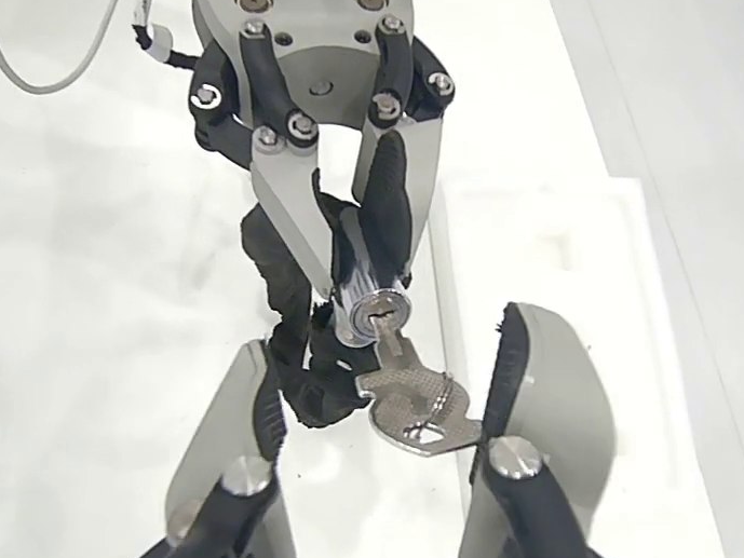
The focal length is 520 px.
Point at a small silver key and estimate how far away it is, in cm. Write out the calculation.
Position in the image: (418, 407)
Endpoints: (384, 436), (439, 373)
Size in pixels = sqrt((439 - 384)^2 + (436 - 373)^2) = 84 px
True size: about 2.5 cm
Distance = focal length * true size / size in pixels = 520 * 2.5 / 84 = 15.5 cm
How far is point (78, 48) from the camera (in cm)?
43.3
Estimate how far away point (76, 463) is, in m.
0.377
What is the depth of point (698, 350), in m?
1.246
